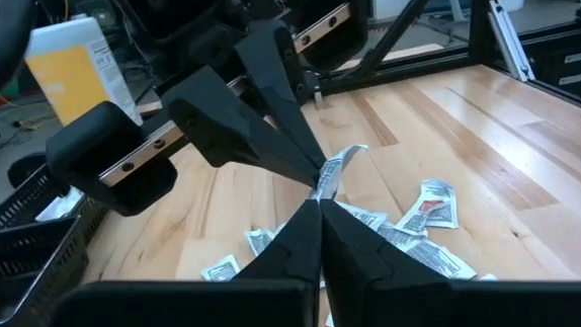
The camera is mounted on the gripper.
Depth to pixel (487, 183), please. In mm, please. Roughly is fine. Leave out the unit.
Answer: 326
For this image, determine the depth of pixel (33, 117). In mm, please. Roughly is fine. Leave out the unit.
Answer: 3839
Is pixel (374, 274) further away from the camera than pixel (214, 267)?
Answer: no
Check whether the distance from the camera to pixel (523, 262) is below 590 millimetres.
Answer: yes
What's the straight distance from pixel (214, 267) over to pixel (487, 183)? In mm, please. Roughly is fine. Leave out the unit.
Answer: 278
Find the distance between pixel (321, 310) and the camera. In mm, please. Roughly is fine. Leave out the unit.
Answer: 245
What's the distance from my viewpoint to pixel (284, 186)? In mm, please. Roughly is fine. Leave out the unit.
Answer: 391
